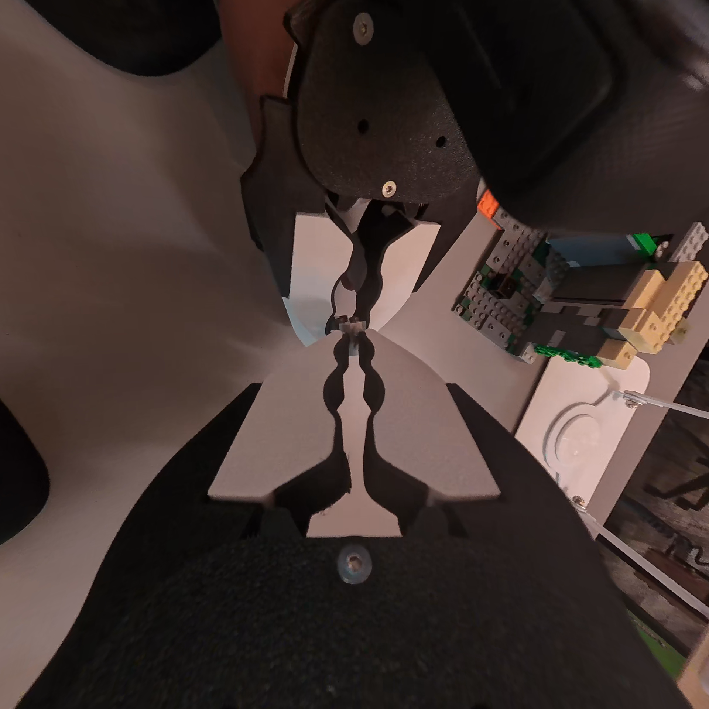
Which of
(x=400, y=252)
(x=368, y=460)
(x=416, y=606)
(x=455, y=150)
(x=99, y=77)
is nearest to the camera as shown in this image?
(x=416, y=606)

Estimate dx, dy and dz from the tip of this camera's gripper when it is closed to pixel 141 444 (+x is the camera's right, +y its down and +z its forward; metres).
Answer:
(-0.151, 0.072, 0.067)

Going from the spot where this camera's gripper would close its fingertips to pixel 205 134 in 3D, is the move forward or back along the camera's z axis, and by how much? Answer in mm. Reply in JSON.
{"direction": "forward", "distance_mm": 39}

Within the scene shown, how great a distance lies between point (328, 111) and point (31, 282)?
202 millimetres

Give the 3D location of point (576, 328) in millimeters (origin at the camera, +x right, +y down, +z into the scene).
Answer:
(184, -22, 246)

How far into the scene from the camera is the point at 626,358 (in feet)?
0.70

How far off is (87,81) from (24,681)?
410mm

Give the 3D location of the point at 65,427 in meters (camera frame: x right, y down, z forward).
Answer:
(-0.189, 0.047, 0.195)

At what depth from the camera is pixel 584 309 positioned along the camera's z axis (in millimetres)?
248

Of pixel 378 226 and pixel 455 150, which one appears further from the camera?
pixel 378 226

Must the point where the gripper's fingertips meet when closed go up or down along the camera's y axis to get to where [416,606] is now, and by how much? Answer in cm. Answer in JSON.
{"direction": "down", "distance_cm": 4.7}

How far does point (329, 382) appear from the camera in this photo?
0.317ft

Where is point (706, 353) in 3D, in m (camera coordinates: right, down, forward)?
(1.650, -0.003, 1.394)

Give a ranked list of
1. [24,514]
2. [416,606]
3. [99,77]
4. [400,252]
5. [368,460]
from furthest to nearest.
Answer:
[24,514] → [99,77] → [400,252] → [368,460] → [416,606]

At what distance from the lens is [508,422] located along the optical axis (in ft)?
1.03

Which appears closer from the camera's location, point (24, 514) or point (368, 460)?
point (368, 460)

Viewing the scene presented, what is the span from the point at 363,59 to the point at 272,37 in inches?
1.78

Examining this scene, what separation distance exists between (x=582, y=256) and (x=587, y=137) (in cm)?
28.5

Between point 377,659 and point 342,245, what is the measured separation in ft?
0.41

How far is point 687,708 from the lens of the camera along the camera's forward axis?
1.54 inches

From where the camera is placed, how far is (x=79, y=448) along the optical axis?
20.0 cm

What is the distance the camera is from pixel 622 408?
1.164ft

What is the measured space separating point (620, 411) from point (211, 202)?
473mm

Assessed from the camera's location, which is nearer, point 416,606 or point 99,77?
point 416,606

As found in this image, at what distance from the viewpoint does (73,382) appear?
19.1 cm

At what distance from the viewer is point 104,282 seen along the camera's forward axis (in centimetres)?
18.4

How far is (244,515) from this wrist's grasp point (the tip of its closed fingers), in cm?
9.6
